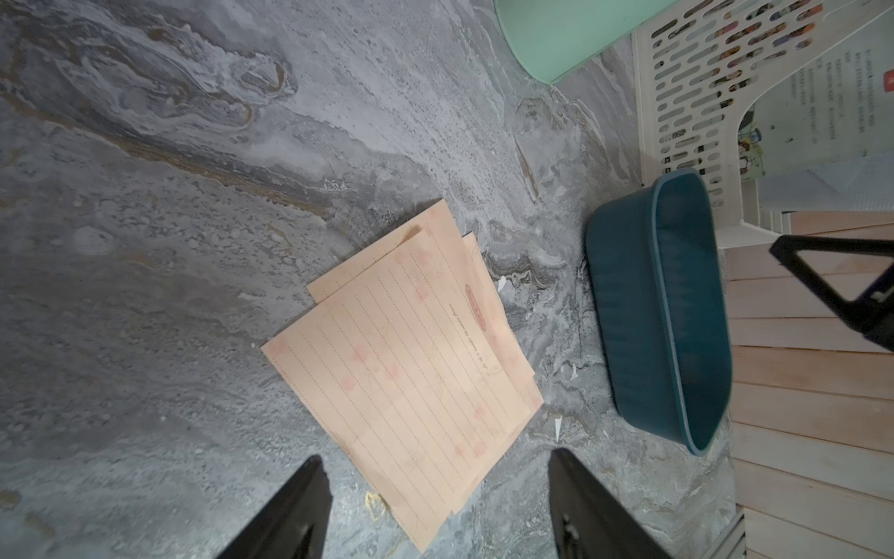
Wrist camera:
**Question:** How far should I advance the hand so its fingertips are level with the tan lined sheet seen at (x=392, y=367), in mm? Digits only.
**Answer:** 78

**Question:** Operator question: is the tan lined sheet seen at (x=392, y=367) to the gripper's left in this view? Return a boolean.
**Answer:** True

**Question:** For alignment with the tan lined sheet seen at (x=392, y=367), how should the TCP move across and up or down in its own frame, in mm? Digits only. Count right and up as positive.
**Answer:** (-27, -32)

